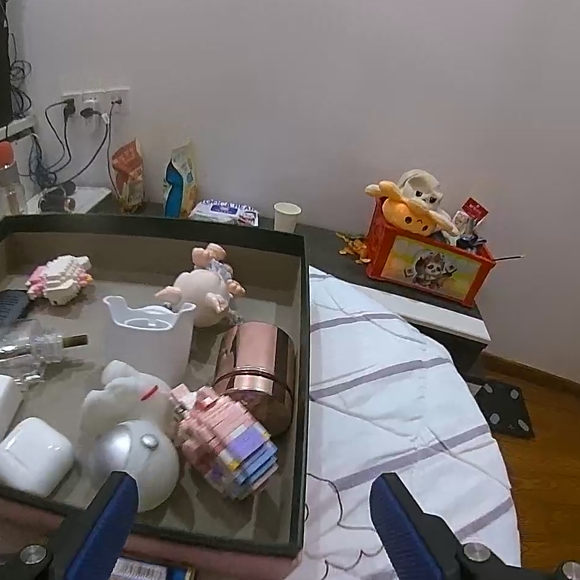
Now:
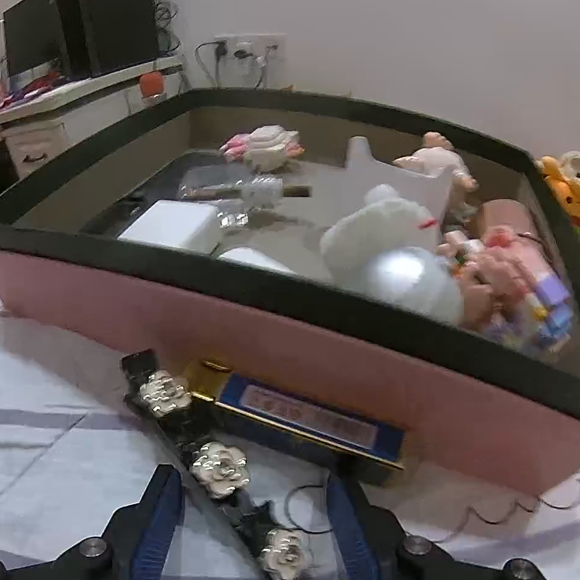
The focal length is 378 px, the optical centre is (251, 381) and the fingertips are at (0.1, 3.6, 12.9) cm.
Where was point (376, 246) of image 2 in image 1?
[109, 422]
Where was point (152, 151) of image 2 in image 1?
out of view
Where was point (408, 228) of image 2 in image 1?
[133, 401]
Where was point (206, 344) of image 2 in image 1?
[7, 518]
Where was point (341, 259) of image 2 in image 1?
[88, 431]
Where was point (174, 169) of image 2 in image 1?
out of view
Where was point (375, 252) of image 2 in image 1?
[108, 428]
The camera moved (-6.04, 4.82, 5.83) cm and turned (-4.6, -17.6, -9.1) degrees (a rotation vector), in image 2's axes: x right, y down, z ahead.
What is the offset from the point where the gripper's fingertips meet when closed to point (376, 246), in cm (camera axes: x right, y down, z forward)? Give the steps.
In image 1: (109, 422)
Lens distortion: too large to triangulate
Depth ≈ 12.7 cm
Right of the camera ≈ 4.6 cm
Down from the camera ≈ -4.9 cm
From the fingertips = (right, down, depth) − fingertips = (4.6, -4.9, 12.7) − (0.1, 3.6, 12.9) = (4.5, -8.5, -0.2) cm
If I closed now, would that point be between the fingertips? no
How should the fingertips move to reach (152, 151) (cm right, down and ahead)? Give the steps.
In image 1: out of view, so can't triangulate
Depth ≈ 24.3 cm
Right of the camera ≈ -7.6 cm
Down from the camera ≈ -17.6 cm
From the fingertips = (right, down, depth) − fingertips = (-7.6, -17.6, 24.3) − (0.1, 3.6, 12.9) = (-7.7, -21.2, 11.4) cm
If I closed now, would that point be between the fingertips? no
